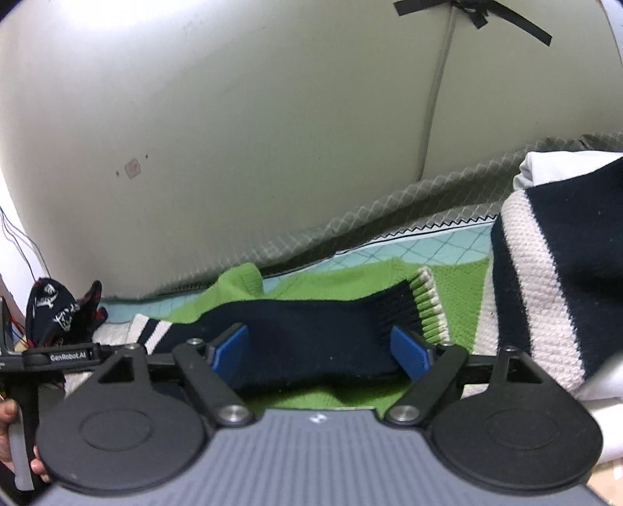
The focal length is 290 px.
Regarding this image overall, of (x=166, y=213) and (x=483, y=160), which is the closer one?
(x=483, y=160)

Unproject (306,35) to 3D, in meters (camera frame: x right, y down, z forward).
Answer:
(-0.012, -0.211, 0.204)

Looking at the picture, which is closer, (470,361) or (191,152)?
(470,361)

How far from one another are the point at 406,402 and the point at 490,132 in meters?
0.265

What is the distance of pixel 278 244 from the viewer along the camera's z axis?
0.318 metres

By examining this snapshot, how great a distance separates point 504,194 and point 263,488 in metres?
0.277

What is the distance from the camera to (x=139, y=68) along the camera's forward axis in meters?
0.238

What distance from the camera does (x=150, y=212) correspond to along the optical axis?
0.334 meters

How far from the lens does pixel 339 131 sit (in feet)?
0.817

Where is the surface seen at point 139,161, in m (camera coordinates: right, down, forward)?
(-0.233, -0.130, 0.300)

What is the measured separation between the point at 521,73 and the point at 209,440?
33.7 cm

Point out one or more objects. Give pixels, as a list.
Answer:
- sweater [311, 331]

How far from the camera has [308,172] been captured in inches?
10.82

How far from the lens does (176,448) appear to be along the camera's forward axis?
1.71 inches

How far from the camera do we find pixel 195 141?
0.901 feet

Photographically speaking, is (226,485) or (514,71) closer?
(226,485)

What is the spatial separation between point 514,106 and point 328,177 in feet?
0.676

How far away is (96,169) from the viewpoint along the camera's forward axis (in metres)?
0.324
